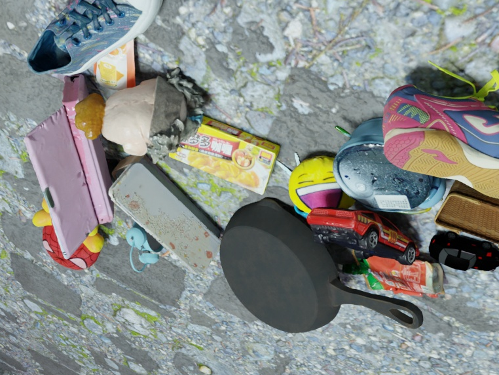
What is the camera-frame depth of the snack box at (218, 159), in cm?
85.6
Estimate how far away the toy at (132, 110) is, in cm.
80.6
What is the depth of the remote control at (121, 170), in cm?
106.8
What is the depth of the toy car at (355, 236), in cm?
80.4
